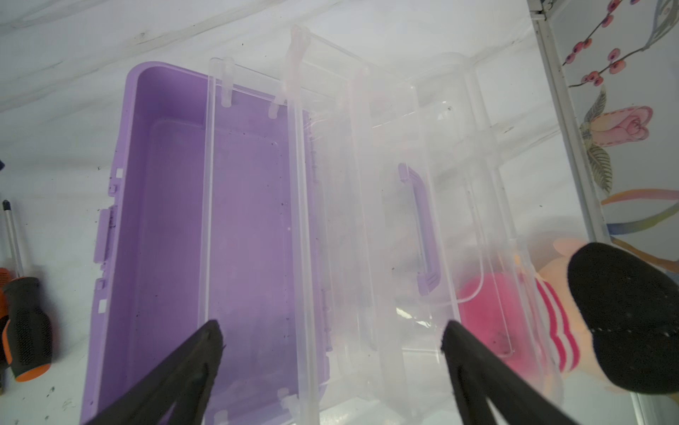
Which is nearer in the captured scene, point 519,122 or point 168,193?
point 168,193

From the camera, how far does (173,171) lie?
0.750 ft

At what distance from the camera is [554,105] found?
13.16 inches

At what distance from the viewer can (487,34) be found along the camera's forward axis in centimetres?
35.9

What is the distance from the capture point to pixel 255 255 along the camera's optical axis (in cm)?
24.1

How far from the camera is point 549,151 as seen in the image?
12.29 inches

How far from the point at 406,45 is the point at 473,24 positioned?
0.368 feet

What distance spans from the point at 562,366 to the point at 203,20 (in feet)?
1.907

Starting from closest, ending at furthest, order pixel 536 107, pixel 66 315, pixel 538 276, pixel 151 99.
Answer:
pixel 151 99, pixel 538 276, pixel 66 315, pixel 536 107

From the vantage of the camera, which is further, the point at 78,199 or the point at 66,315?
the point at 78,199

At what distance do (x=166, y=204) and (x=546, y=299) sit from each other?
13.95 inches

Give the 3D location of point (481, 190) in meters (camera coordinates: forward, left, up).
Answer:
(0.299, -0.191, 0.013)

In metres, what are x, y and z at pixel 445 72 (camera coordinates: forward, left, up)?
(0.342, -0.167, 0.174)

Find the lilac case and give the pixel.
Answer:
(175, 227)

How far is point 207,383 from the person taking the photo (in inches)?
3.35

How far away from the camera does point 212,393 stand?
0.183 metres

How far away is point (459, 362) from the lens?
84 mm

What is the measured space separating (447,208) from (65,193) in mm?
478
